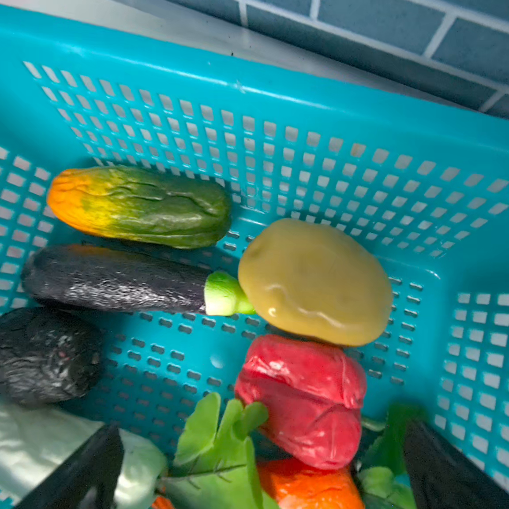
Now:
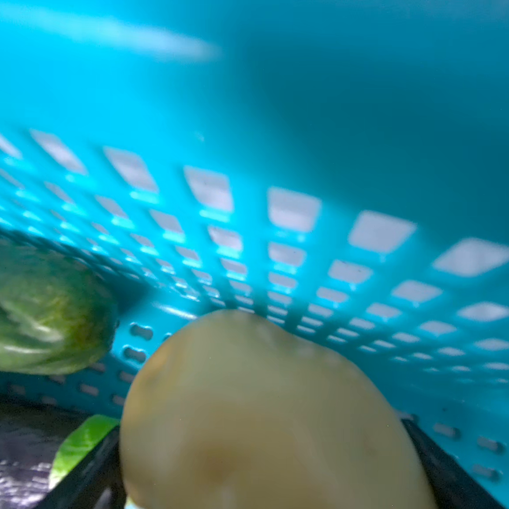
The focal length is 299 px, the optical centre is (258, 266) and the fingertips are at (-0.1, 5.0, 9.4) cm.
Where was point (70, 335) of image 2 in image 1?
[222, 214]
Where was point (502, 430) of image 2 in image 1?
[422, 279]
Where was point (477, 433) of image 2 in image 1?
[409, 282]
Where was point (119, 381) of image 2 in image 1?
[222, 259]
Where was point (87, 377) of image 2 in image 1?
[205, 256]
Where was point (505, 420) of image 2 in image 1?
[424, 273]
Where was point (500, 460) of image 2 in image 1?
[420, 294]
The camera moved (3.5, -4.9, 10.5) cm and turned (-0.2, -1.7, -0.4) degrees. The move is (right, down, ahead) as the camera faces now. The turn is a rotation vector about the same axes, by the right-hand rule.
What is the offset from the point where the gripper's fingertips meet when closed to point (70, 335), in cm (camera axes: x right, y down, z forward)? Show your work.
In image 1: (222, 214)
Lens distortion: small
Corrected for the turn = (222, 214) rotated by (0.2, 1.7, 0.4) degrees = (231, 213)
Parallax in x = 231 - 70 = 161 px
Pixels from centre = 231 - 258 = -27 px
Depth = (focal length * move right - pixels from centre * move ahead) / parallax = (299 * 3.5 - (-27) * 10.5) / 161 = (1046.5 - (-283.5)) / 161 = 1330 / 161 = 8.3 cm
Right of the camera = (x - centre x) * depth / focal length = (70 - 258) * 8.3 / 299 = -5.2 cm
Down from the camera = (y - centre y) * depth / focal length = (335 - 266) * 8.3 / 299 = 1.9 cm
From the fingertips = (right, down, depth) - fingertips = (-5.2, 1.9, 8.3) - (-0.1, 5.0, 9.4) = (-5.1, -3.1, -1.1) cm
Between the fingers? no
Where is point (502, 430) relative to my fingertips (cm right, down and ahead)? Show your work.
In image 1: (422, 279)
Lens distortion: small
Corrected for the turn = (422, 279) rotated by (0.2, 1.7, 0.4) degrees = (434, 279)
Parallax in y = 279 - 430 = -151 px
Pixels from centre = 279 - 266 = 13 px
Depth = (focal length * move down - pixels from centre * move ahead) / parallax = (299 * (-4.9) - 13 * 10.5) / (-151) = (-1465.1 - 136.5) / (-151) = -1601.6 / (-151) = 10.6 cm
Right of the camera ~ 8.6 cm
Down from the camera ~ 5.4 cm
From the fingertips = (right, down, depth) - fingertips = (8.6, 5.4, 10.6) - (-0.1, 5.0, 9.4) = (8.7, 0.4, 1.2) cm
Between the fingers? no
